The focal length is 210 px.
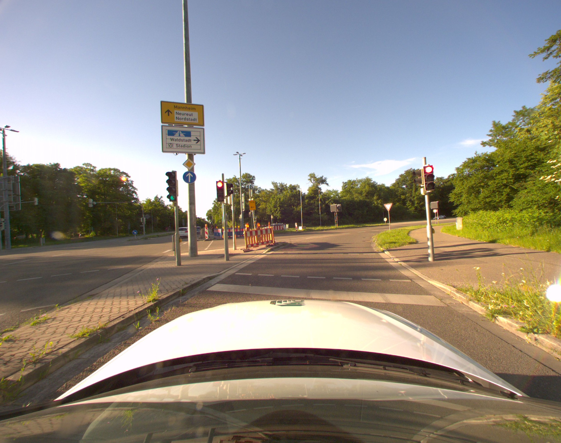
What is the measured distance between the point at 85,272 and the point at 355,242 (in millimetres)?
13170

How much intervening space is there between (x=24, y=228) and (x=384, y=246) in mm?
56486

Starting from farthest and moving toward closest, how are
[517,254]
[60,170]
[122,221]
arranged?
[122,221] → [60,170] → [517,254]

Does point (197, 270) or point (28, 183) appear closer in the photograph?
point (197, 270)

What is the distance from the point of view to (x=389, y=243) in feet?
36.8

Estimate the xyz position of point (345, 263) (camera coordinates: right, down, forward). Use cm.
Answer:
(217, 152, 746)

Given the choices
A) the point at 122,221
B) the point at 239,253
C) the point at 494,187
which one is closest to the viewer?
the point at 239,253

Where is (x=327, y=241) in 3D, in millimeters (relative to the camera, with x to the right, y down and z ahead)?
(3030, 1485, 14692)

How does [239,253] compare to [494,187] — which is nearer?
[239,253]

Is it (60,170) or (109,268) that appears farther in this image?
(60,170)

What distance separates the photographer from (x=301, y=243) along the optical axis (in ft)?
46.0

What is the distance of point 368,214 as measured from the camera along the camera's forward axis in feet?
235

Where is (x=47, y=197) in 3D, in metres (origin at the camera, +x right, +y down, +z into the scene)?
(-47.68, -4.47, 42.30)

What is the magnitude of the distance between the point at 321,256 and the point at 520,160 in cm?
2409

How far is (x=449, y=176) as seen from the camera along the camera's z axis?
24554mm

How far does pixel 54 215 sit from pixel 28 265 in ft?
170

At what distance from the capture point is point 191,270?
22.6 feet

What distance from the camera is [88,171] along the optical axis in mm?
54572

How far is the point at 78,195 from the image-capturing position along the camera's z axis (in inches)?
1929

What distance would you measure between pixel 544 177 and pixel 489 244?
4.90m

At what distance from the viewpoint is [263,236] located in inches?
902

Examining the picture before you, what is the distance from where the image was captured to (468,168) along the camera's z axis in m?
22.9

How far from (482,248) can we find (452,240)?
3038 millimetres
